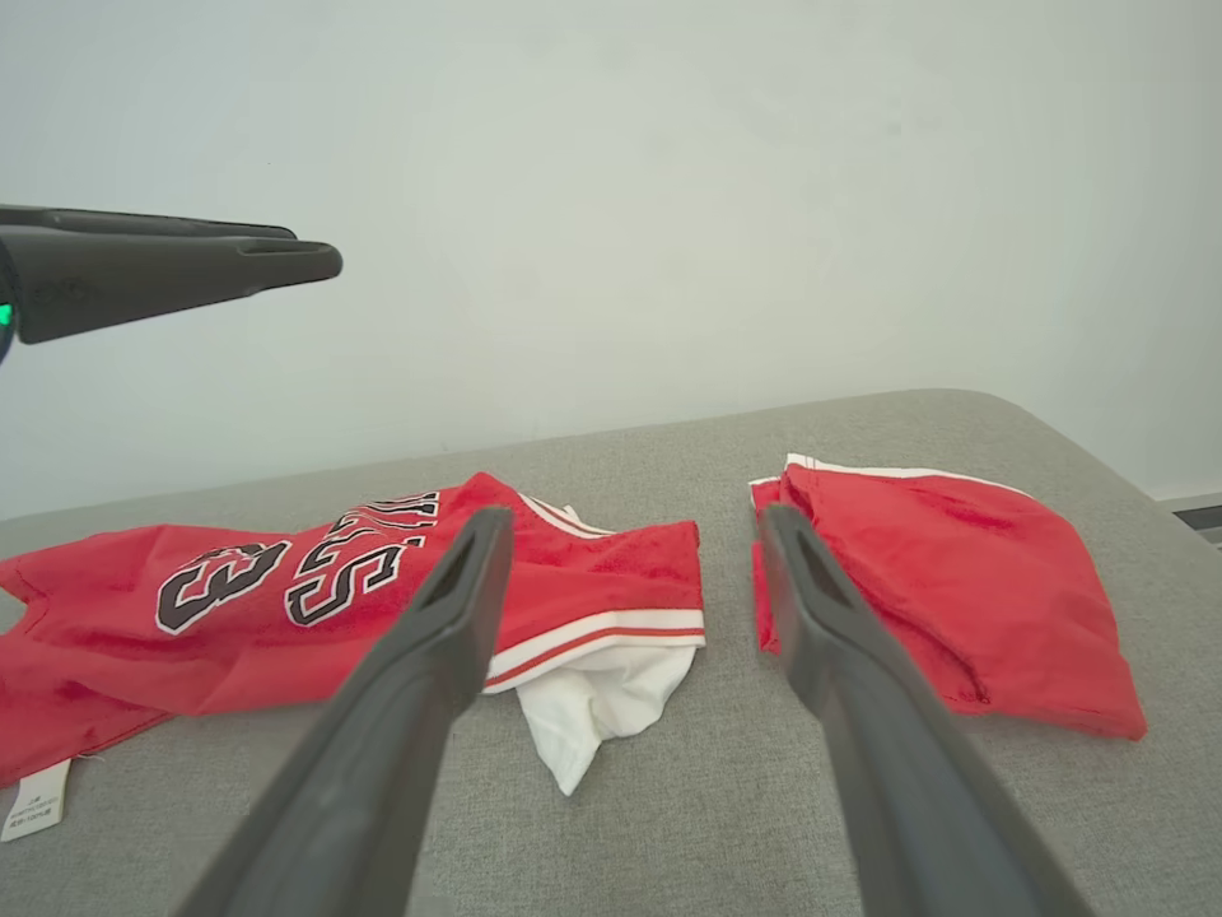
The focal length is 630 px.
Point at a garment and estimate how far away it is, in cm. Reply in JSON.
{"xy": [965, 558], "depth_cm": 28.9}
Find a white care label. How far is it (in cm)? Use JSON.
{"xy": [37, 810], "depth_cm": 26.3}
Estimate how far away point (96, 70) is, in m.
0.505
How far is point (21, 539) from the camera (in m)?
0.488
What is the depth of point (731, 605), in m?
0.325
